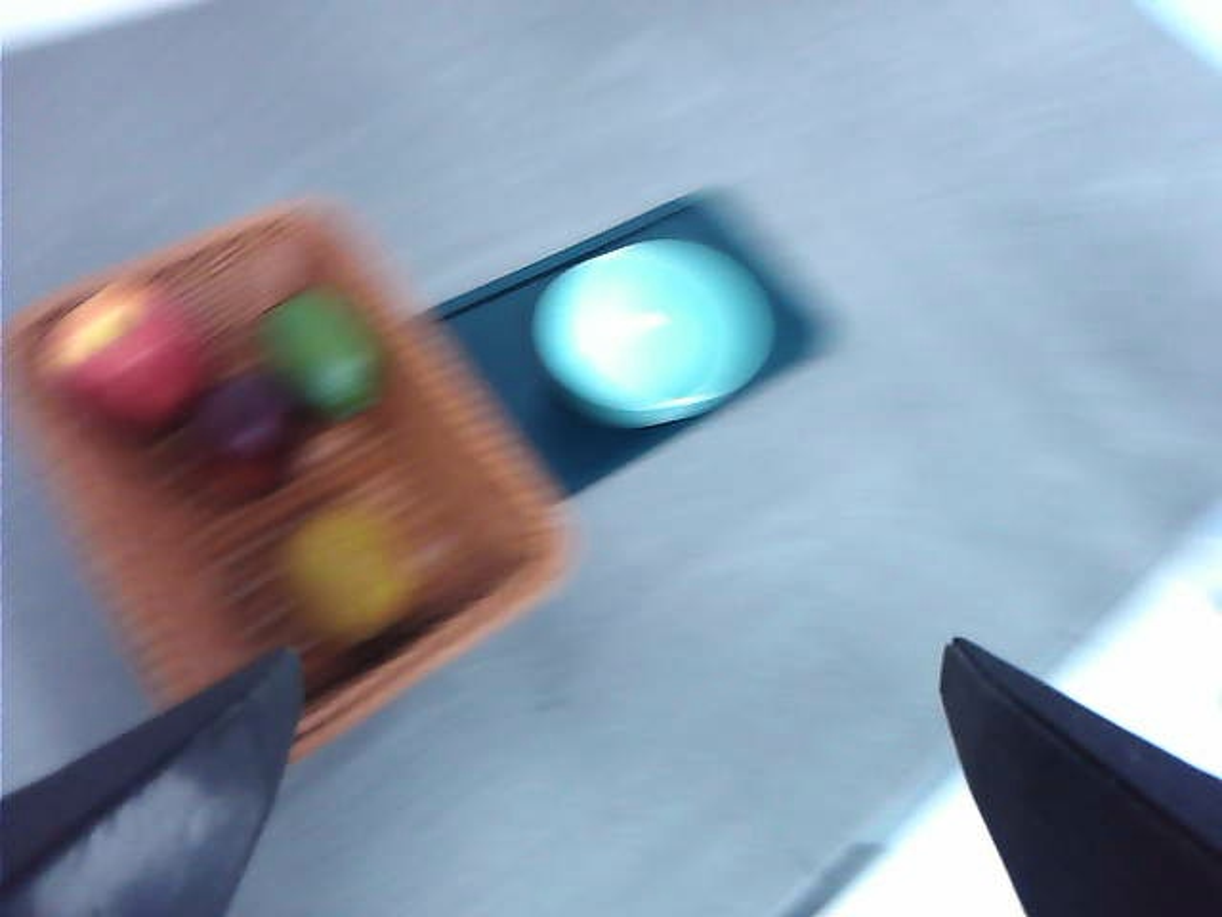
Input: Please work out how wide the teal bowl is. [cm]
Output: About 11.9 cm, judging by the image.
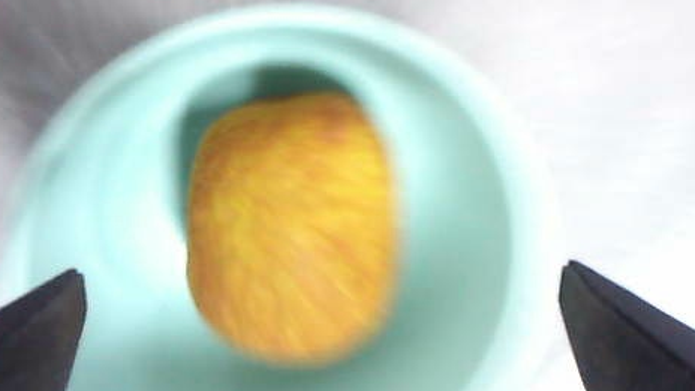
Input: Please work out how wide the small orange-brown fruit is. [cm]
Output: About 5.5 cm, judging by the image.
